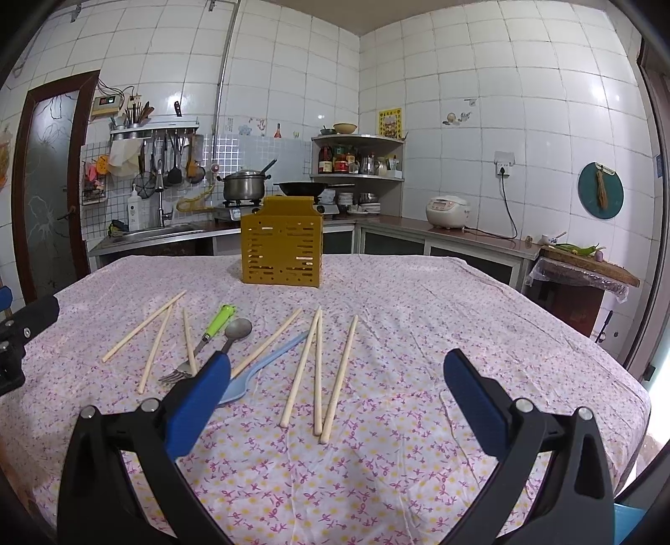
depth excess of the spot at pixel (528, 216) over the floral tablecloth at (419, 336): 37.2 in.
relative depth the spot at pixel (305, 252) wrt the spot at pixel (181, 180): -30.9 in.
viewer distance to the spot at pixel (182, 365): 9.1 in.
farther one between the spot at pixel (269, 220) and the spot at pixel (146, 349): The spot at pixel (269, 220).
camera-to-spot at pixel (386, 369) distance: 9.9 in.
